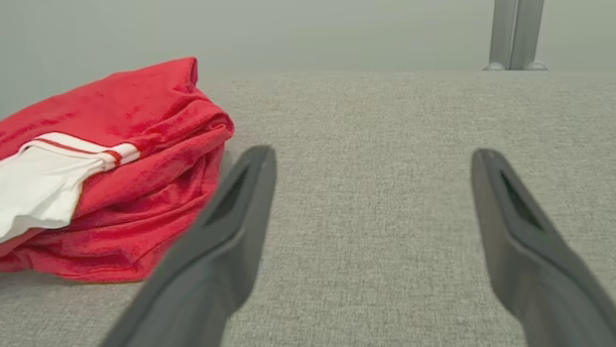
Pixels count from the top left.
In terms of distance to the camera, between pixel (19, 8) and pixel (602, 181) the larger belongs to pixel (19, 8).
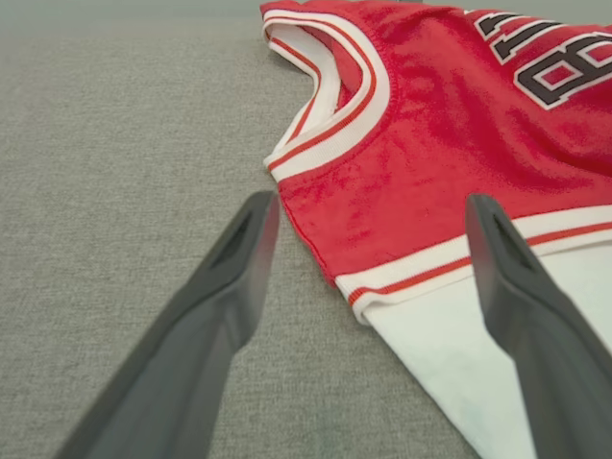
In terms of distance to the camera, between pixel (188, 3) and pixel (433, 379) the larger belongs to pixel (188, 3).
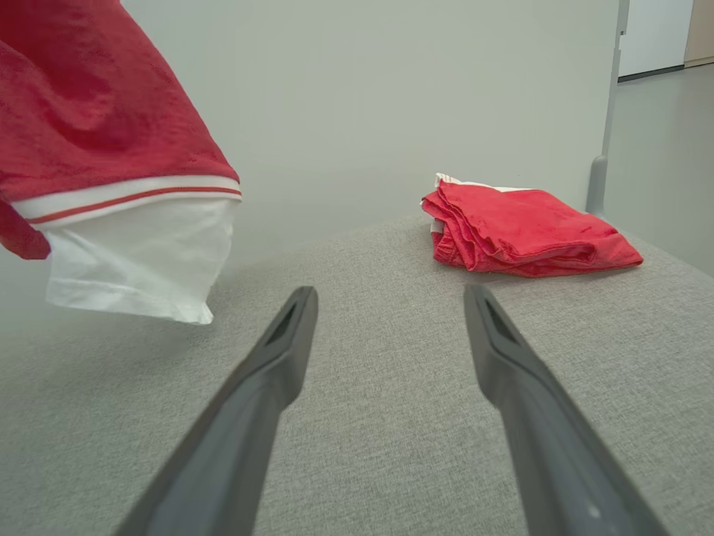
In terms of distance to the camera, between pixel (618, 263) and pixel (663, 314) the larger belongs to pixel (618, 263).
